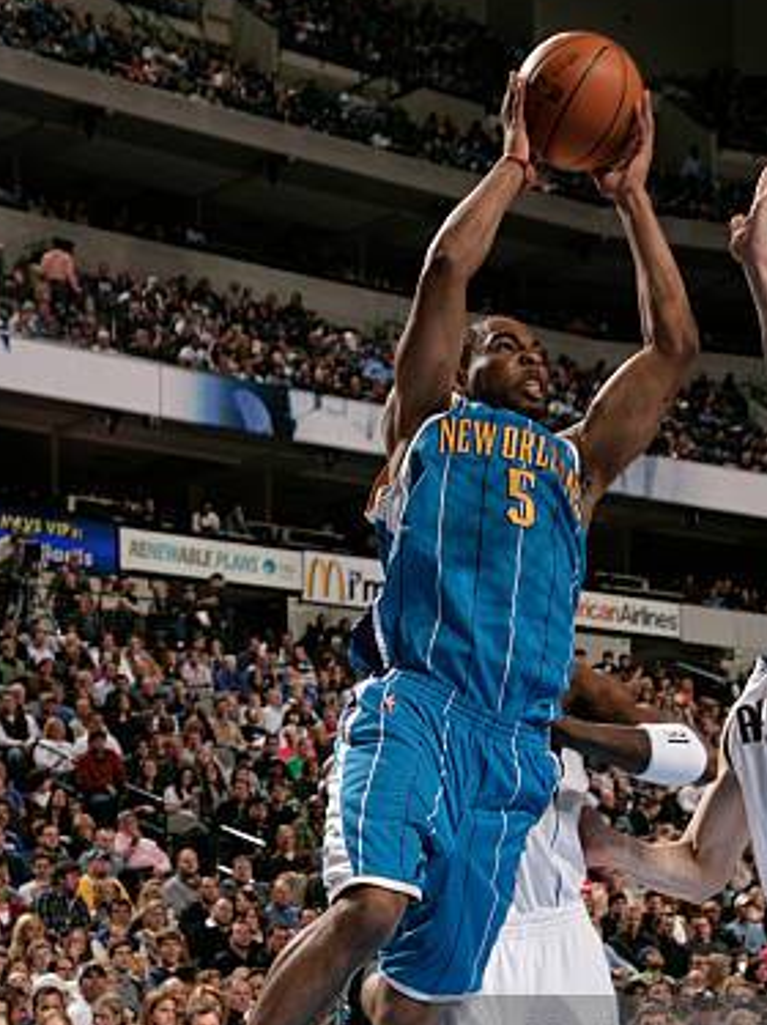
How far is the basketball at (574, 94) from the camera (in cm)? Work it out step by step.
Opposite edges: (581, 30), (581, 174)
True span ≈ 33.6 cm
Span in the image = 174 - 30 = 144 px
Focal length ≈ 2080 px
Distance = focal length × true span / span in the image = 2080 × 33.6 / 144 = 485.3 cm
